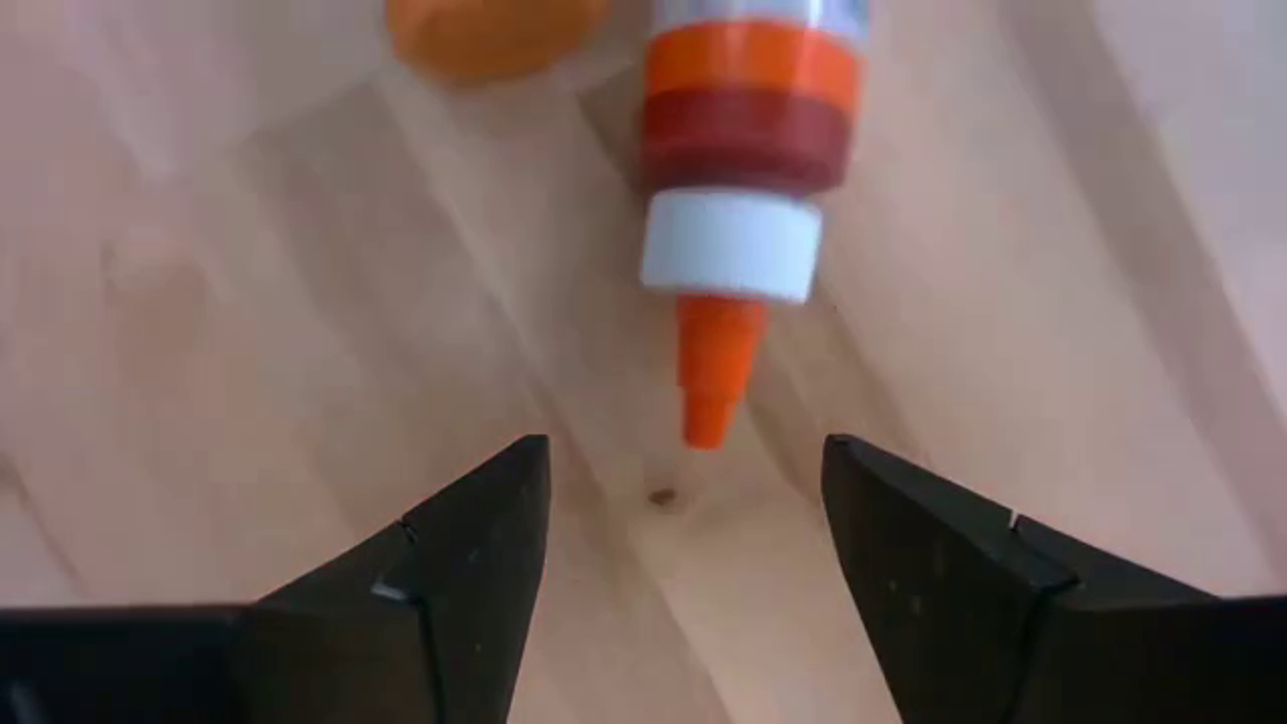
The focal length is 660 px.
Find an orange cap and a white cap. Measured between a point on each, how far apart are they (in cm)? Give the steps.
Orange cap: pixel (720, 320), depth ~ 10.6 cm
White cap: pixel (734, 238), depth ~ 10.1 cm
Gap in the image plane ~ 1.2 cm
Depth gap = 10.6 - 10.1 = 0.5 cm
Total distance = sqrt(gap in the image plane**2 + depth gap**2) = sqrt(1.2**2 + 0.5**2) = 1.3 cm
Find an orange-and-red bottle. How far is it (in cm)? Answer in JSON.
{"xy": [753, 59], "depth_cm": 9.4}
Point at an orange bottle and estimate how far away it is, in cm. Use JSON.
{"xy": [475, 41], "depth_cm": 10.4}
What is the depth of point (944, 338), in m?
0.130
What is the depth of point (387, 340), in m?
0.121
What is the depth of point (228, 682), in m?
0.036
